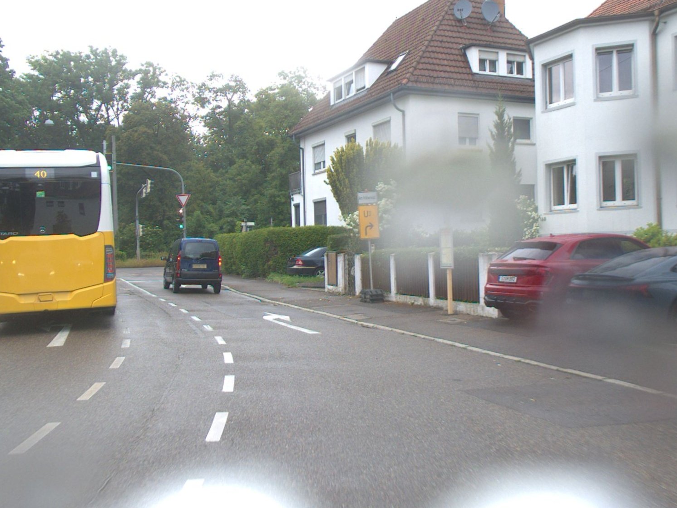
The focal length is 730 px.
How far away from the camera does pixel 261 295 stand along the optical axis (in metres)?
24.4

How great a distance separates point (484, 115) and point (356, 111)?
5953mm

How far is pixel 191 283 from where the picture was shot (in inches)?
991

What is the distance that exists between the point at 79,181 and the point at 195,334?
360 cm

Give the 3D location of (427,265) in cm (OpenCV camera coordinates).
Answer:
(223, 28, 1827)

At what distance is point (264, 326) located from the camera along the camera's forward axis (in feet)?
48.7

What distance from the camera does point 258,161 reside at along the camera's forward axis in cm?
7906

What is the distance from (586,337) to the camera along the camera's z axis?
11.9m

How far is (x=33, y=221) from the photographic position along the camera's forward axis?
1390cm

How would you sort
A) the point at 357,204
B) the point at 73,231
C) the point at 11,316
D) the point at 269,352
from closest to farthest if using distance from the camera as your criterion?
the point at 269,352, the point at 73,231, the point at 11,316, the point at 357,204

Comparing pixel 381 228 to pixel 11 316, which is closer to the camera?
pixel 11 316

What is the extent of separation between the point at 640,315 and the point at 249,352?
589cm

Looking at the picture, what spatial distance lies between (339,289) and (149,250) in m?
45.7

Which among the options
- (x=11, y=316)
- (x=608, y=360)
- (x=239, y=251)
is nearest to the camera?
(x=608, y=360)

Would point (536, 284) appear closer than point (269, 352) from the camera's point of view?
No

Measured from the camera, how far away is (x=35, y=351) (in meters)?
11.8

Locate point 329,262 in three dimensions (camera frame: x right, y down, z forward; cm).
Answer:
(-30, 26, 2482)

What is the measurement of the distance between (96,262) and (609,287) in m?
9.34

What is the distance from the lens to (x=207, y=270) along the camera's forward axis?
82.2ft

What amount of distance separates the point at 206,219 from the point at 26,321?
52379 mm

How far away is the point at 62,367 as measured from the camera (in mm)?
9963

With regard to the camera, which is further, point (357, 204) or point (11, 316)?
point (357, 204)

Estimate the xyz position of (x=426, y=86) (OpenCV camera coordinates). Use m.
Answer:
(3.64, -6.66, 30.34)
